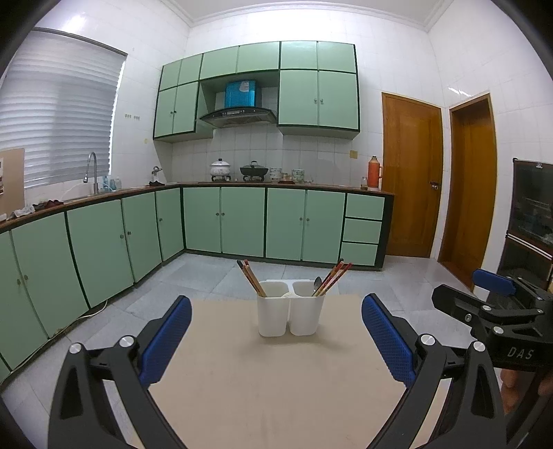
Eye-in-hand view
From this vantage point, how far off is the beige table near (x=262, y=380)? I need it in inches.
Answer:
It's about 13.2 in away.
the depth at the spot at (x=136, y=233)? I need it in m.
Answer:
Roughly 1.422 m.
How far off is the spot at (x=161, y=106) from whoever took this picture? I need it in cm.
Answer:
191.6 cm.
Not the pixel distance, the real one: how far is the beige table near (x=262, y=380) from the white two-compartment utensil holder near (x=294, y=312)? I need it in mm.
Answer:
Estimated: 164 mm.
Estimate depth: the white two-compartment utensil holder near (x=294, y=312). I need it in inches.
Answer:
That's 17.4 in.
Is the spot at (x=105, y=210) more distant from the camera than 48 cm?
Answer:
Yes.
